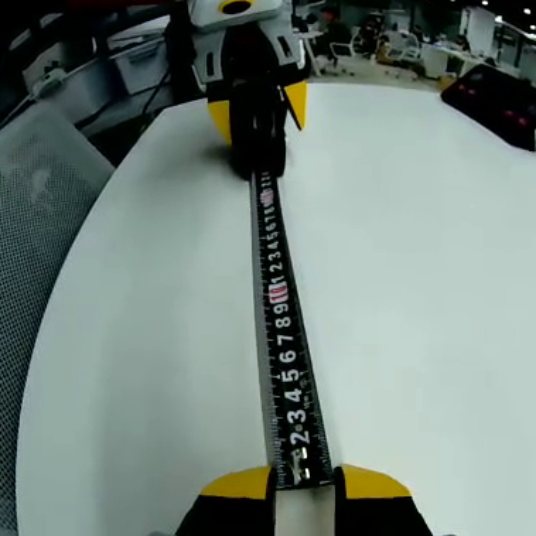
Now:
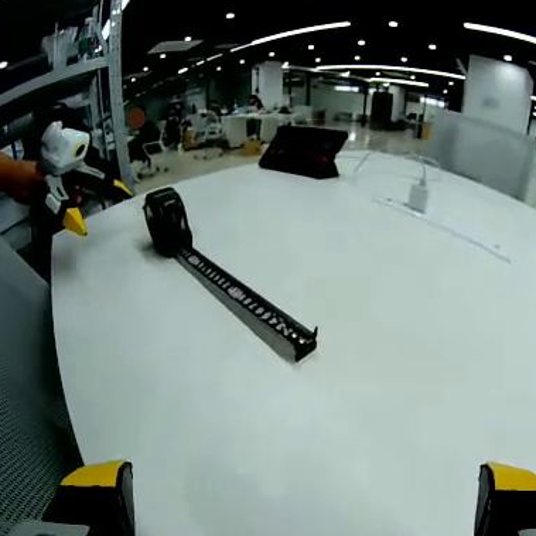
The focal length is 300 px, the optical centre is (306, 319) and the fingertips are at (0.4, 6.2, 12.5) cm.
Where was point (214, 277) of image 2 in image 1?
[270, 236]
